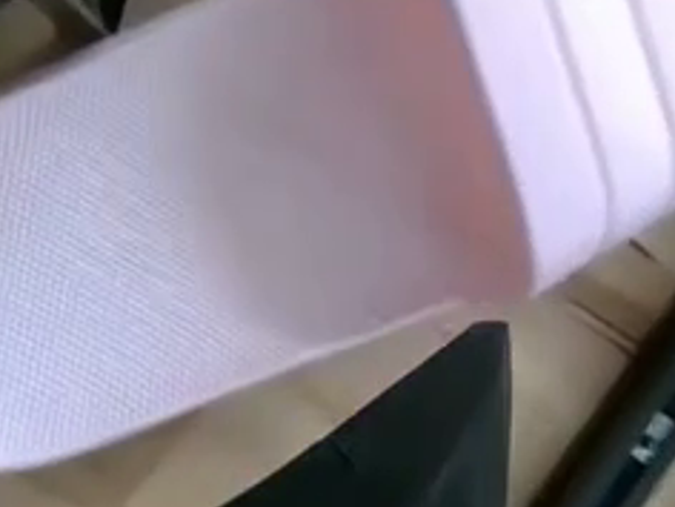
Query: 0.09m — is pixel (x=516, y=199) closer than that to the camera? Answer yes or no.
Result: No
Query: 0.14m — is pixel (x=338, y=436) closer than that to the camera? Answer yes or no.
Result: Yes
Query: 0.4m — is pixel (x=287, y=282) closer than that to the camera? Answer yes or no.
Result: Yes
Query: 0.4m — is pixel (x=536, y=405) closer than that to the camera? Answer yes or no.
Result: Yes
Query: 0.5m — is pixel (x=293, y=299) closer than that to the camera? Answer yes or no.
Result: Yes
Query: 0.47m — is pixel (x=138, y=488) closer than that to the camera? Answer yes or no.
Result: Yes
